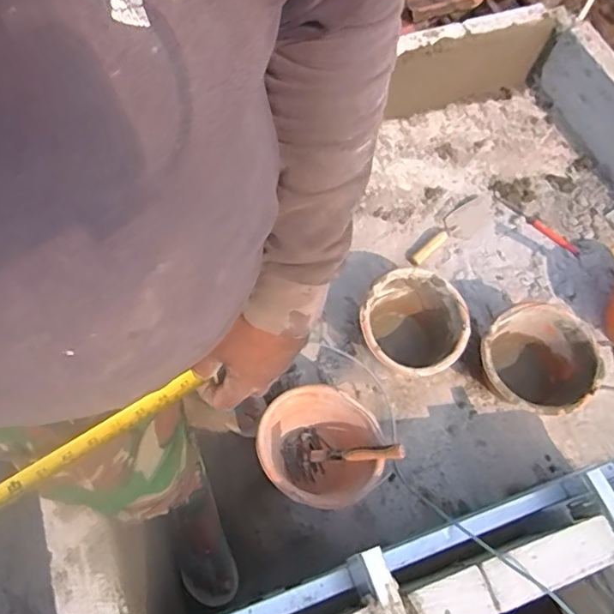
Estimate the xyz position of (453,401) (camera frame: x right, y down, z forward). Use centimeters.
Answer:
(36.3, 23.7, 140.0)

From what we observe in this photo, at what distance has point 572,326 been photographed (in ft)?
4.330

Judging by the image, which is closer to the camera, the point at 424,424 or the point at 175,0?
the point at 175,0

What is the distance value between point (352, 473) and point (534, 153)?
3.859 feet

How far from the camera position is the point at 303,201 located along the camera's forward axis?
0.399 m

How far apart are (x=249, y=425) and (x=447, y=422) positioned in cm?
48.7

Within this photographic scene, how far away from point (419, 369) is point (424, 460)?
24.4 centimetres

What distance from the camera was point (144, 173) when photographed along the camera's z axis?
0.199m

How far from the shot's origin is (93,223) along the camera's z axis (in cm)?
20.4

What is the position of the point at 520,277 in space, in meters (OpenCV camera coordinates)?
(0.587, -0.081, 1.561)

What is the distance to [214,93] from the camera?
0.200 m

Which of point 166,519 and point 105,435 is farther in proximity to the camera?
point 166,519

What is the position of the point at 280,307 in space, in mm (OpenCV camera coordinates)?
(-21, 0, 431)

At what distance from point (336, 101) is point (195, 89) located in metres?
0.204

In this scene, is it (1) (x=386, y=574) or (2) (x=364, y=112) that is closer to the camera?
(2) (x=364, y=112)

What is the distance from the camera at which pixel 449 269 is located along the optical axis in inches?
61.91

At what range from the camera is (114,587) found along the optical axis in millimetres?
702

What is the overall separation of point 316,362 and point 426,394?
0.286 metres

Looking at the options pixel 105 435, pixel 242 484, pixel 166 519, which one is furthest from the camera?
pixel 242 484

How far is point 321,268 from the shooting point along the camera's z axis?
42.4cm

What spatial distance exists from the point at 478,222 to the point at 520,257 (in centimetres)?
15.4

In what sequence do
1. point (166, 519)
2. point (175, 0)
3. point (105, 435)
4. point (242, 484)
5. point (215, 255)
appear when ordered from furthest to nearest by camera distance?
point (242, 484) → point (166, 519) → point (105, 435) → point (215, 255) → point (175, 0)

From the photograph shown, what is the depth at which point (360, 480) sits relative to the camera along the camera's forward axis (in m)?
1.280
